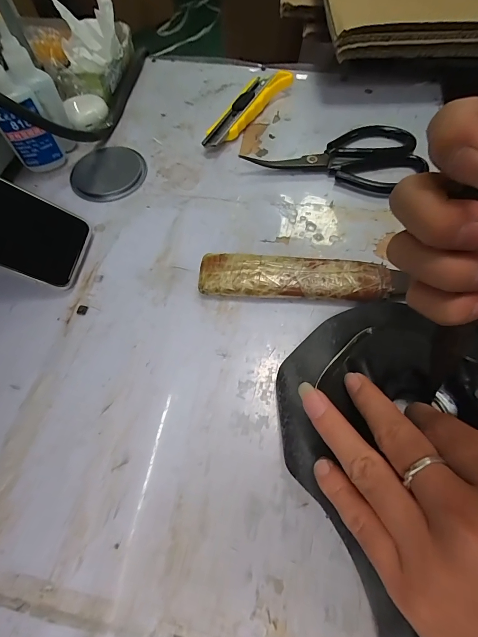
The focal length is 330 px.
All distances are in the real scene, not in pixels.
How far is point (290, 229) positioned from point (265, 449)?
0.653 feet

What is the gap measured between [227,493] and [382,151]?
1.186 feet

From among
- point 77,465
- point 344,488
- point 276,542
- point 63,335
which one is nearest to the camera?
point 344,488

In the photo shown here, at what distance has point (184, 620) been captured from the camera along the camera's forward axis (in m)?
0.192

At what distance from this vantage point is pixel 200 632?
189 mm

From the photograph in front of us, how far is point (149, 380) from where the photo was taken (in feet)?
0.839

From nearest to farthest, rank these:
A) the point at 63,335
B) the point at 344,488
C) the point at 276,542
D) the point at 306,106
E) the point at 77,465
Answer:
1. the point at 344,488
2. the point at 276,542
3. the point at 77,465
4. the point at 63,335
5. the point at 306,106

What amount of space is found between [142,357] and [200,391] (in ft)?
0.184

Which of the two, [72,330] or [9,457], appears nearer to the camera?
[9,457]

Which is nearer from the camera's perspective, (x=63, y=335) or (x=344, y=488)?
(x=344, y=488)

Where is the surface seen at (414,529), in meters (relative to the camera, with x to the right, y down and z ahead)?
(0.076, 0.092, 0.142)

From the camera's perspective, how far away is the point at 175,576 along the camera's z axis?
0.657 ft

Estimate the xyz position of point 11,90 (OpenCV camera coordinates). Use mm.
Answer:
(-212, -213, 304)

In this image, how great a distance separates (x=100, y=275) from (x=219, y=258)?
0.113 meters

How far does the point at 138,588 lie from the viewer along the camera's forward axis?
199 mm

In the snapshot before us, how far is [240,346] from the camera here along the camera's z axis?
0.264 metres

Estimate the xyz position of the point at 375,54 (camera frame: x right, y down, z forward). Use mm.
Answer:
(150, -289, 357)

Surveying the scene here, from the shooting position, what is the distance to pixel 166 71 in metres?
0.458

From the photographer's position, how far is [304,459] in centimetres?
20.5

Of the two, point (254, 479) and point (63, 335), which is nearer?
point (254, 479)

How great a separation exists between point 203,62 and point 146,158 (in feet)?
0.678

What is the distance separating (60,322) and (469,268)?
292mm

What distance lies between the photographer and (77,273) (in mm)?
299
